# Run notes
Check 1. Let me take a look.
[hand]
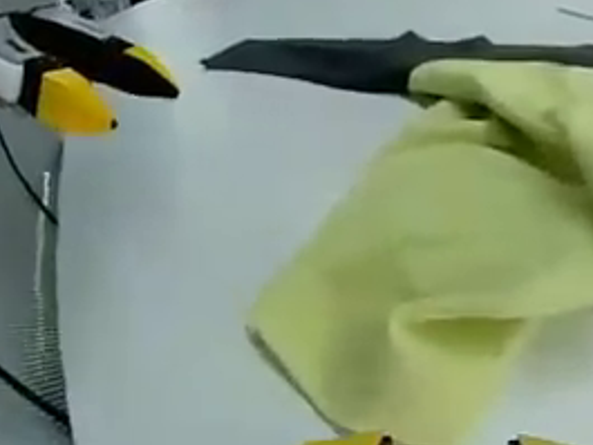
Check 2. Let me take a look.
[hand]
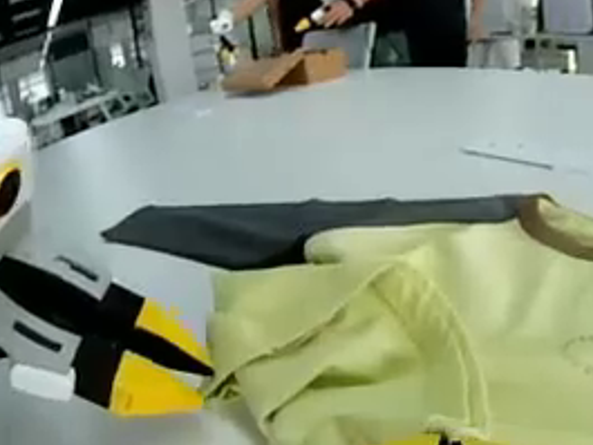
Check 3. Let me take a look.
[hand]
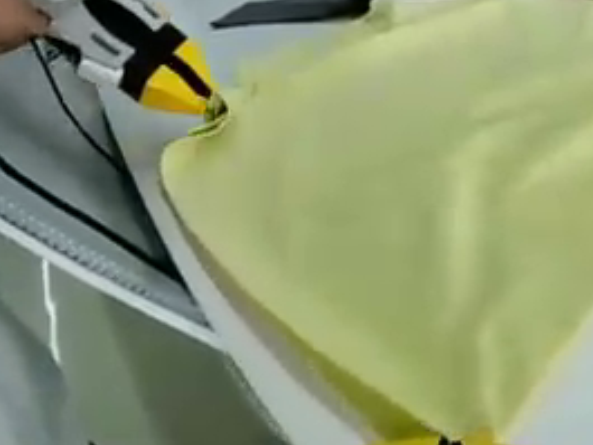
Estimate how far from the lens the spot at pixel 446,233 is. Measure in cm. 18.5
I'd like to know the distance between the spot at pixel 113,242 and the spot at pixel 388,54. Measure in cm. 22.9
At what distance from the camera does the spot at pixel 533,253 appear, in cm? 16.3
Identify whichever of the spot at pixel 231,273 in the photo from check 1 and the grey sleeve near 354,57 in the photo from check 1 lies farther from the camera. grey sleeve near 354,57 in the photo from check 1
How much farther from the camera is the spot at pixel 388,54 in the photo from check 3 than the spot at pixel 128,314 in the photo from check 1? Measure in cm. 10.5
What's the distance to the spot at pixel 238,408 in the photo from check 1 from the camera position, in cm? 16.4
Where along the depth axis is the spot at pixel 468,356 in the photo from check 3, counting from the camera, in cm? 14.5
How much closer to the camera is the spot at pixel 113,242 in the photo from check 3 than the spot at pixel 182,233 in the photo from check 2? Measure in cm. 23.9
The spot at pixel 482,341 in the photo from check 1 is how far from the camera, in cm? 13.9
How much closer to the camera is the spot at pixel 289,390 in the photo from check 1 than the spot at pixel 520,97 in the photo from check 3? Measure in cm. 7.6
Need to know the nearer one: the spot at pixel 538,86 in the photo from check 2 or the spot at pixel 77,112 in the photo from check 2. spot at pixel 538,86 in the photo from check 2
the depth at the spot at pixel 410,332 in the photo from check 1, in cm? 13.8
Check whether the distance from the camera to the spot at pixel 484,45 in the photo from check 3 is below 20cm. No
